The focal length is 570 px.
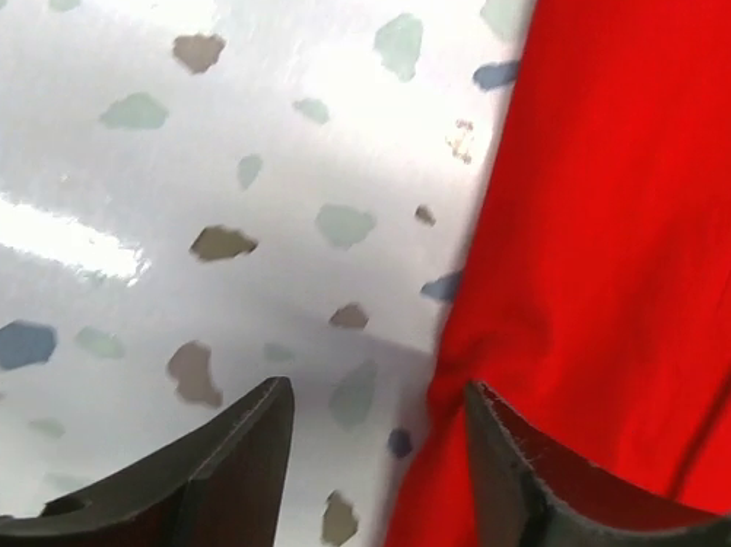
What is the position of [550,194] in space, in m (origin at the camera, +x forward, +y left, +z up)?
(0.148, -0.049, 0.021)

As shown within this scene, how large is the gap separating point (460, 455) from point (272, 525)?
0.210ft

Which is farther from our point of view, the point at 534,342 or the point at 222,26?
the point at 534,342

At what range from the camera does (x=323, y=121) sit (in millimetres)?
142

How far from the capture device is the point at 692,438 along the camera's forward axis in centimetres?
17.7

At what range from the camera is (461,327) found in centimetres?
15.7

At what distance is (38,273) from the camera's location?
13.9 cm

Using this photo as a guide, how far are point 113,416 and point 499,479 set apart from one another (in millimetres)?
105

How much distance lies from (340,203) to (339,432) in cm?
6.5

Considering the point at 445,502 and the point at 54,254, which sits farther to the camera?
the point at 445,502

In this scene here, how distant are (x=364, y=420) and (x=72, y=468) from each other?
0.08 m

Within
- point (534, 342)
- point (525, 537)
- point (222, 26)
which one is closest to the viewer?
point (525, 537)

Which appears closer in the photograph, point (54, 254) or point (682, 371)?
point (54, 254)

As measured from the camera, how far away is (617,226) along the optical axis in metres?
0.15

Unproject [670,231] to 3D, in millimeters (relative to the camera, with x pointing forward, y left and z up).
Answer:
(157, -87, 12)

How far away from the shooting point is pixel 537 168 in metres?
0.15

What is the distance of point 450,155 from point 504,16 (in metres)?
0.04

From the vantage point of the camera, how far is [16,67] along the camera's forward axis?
12.9 cm

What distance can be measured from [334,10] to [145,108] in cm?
4.9

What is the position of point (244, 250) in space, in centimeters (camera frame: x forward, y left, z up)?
(14.6, 3.0, 0.6)

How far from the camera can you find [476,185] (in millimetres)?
153

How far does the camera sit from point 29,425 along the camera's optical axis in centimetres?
14.7

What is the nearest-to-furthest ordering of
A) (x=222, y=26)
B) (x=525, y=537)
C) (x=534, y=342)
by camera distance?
(x=525, y=537) → (x=222, y=26) → (x=534, y=342)
